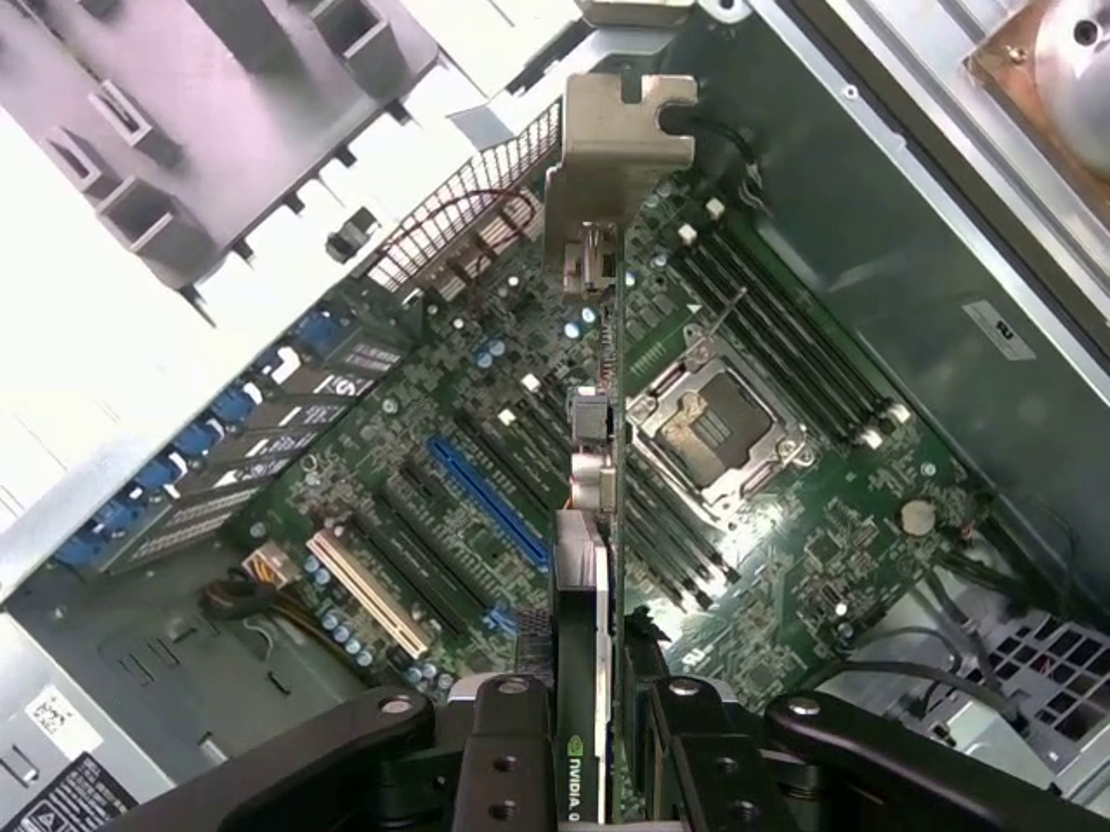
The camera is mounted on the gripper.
For the motherboard located at (791,494) to be centred across the width of the image, it must move to the left.
To get the processor socket located at (718,434) to the position of the motherboard located at (791,494), move it in camera terms 4 cm to the right, 3 cm down and 0 cm forward.
